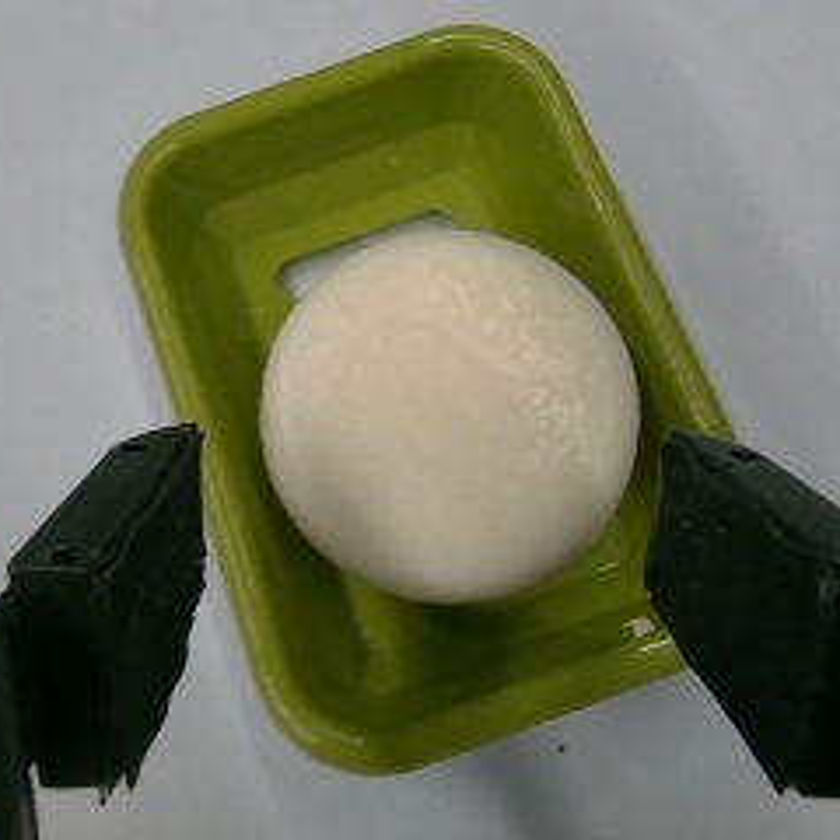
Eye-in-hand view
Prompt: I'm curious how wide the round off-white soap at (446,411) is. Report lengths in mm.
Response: 62

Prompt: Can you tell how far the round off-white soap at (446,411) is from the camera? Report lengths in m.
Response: 0.122

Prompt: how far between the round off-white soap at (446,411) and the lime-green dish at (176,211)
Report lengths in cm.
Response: 7.4

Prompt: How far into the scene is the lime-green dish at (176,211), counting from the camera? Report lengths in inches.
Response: 6.1

